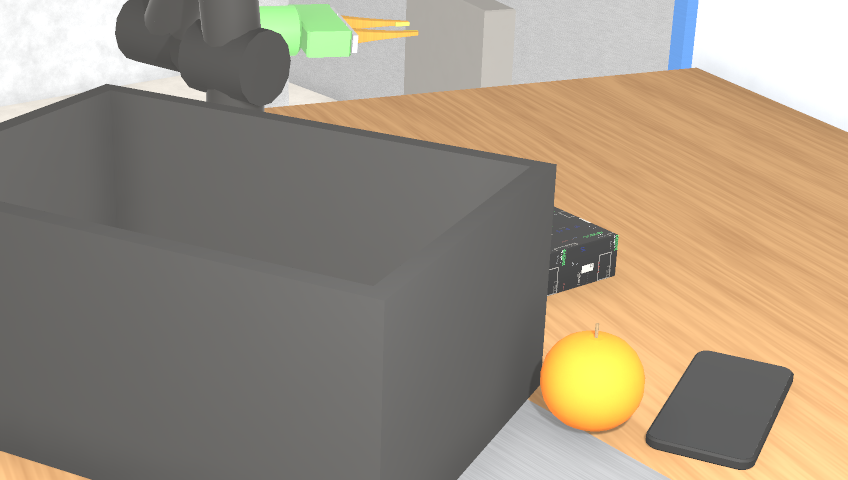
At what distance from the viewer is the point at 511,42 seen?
11.885 ft

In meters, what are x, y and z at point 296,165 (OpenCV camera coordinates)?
(-0.095, -0.055, 1.030)

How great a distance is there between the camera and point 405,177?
3.257 feet

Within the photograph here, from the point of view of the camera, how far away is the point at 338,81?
4794mm

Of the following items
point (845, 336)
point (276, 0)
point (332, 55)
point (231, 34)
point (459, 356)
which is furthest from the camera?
point (276, 0)

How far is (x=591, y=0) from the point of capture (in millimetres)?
3839

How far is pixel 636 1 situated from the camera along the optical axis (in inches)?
146.44

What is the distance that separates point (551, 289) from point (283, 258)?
0.238m

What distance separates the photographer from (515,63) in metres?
4.120

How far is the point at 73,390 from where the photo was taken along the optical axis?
857mm

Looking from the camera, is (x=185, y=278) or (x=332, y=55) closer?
(x=185, y=278)

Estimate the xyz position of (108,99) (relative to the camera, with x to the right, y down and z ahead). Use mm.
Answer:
(-246, -110, 1084)

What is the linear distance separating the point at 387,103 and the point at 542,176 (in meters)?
0.768

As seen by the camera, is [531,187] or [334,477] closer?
[334,477]

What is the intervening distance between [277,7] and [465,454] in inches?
27.23

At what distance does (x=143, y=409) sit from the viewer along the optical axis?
83.7cm

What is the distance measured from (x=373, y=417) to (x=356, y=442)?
0.84 inches

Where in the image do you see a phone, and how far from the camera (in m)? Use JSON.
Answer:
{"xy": [721, 410], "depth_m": 0.972}
